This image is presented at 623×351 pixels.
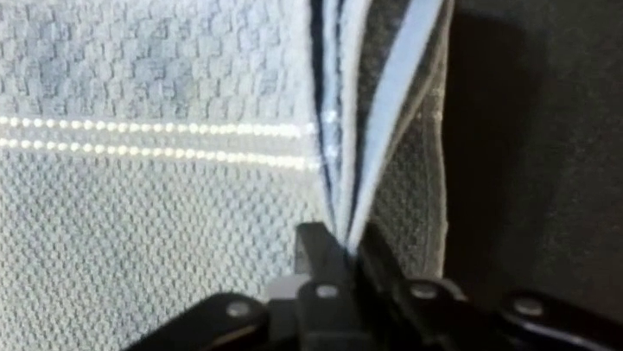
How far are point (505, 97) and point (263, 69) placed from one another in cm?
9.8

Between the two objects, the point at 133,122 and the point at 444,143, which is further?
the point at 444,143

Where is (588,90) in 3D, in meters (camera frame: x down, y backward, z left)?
(-0.030, -0.244, -0.098)

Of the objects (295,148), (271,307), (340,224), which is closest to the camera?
(271,307)

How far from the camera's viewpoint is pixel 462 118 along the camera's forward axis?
254 mm

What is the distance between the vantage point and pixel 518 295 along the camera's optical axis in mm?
131

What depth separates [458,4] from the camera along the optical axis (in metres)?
0.252

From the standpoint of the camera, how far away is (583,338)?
116mm

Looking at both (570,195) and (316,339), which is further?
(570,195)

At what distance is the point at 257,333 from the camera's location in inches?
4.59

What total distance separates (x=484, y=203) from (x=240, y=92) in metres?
0.106

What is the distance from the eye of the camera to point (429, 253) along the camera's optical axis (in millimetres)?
209

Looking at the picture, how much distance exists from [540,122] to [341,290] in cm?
14.7

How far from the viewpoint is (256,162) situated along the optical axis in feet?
0.695

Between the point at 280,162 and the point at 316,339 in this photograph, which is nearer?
the point at 316,339

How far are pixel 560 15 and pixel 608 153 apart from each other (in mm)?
53

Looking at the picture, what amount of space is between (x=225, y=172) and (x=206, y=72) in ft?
0.114

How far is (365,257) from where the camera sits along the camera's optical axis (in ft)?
0.508

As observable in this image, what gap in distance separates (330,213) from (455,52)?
0.097 meters

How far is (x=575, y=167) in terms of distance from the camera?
0.246 m

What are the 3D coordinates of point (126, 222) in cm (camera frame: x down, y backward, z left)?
(1.8, -23.2, 7.0)

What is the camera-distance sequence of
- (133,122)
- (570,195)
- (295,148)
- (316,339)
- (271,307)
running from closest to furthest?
(316,339) → (271,307) → (295,148) → (133,122) → (570,195)

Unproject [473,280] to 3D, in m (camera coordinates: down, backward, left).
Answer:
(0.041, -0.256, -0.062)
